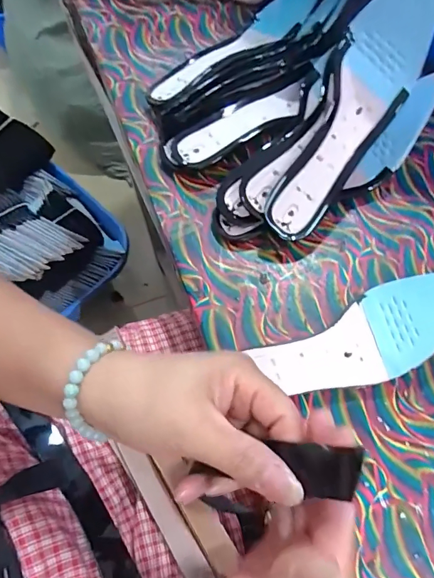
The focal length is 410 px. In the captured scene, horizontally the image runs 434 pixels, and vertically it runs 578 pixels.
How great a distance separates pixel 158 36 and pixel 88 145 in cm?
86.3

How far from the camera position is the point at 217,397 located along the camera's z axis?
211mm

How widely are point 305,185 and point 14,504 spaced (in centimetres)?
35.1

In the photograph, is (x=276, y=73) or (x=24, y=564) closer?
(x=24, y=564)

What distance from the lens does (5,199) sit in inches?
39.32

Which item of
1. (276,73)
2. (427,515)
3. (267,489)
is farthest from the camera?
(276,73)

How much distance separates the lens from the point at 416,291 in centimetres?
33.4

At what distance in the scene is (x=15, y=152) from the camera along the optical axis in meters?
1.116

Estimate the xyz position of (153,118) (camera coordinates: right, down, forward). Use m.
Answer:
(-0.067, -0.185, 0.488)

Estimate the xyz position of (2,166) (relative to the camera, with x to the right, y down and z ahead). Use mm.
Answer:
(-522, -292, 1107)

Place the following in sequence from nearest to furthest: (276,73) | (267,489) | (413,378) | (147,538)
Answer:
(267,489) → (413,378) → (147,538) → (276,73)

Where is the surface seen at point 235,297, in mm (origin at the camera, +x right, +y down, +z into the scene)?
(18, 10, 374)

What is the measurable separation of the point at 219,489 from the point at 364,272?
0.255 meters

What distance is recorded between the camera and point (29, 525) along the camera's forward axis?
295 millimetres

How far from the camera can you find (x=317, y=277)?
1.237 feet

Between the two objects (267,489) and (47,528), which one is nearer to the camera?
(267,489)

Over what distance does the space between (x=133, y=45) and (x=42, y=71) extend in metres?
0.913

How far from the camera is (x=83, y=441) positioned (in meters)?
0.385

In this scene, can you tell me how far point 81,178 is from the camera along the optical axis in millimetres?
1359

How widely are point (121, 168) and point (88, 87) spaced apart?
0.231 m

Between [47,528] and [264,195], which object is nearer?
[47,528]

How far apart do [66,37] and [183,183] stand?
88.5 cm

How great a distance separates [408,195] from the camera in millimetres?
418
